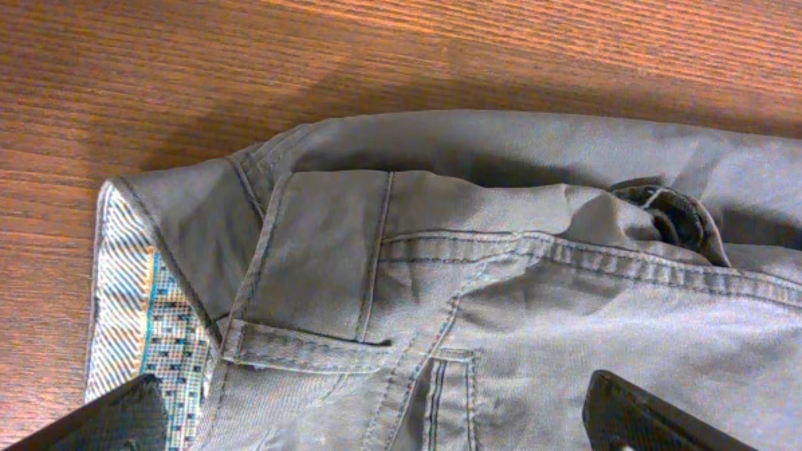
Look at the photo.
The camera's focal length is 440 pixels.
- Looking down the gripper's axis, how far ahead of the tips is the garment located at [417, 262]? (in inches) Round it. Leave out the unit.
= 2
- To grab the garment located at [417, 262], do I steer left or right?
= right
